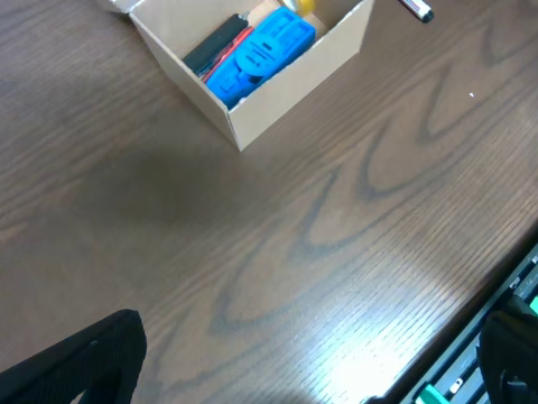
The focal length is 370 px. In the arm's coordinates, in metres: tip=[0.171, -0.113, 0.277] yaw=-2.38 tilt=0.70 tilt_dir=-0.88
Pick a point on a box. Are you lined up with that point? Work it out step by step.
Box: pixel (175, 23)
Going straight down, the gripper lands at: (292, 302)
Error right in the picture ≈ -0.126 m
Error up in the picture ≈ 0.281 m
Picture right, in the arm's axes = (cos(yaw), sin(yaw)) = (cos(-2.38), sin(-2.38)) = (-0.724, -0.690)
Picture up, in the arm's axes = (-sin(yaw), cos(yaw)) = (0.690, -0.724)
Move = error right · picture right + error up · picture up = -0.126 · (-0.724, -0.690) + 0.281 · (0.690, -0.724) = (0.285, -0.117) m
Goal = tip + move = (0.171, -0.113) + (0.285, -0.117) = (0.456, -0.230) m
Distance to move = √(0.285² + (-0.117)²) = 0.308 m
Lined up (within 0.02 m)? 0.308 ≥ 0.02, so no
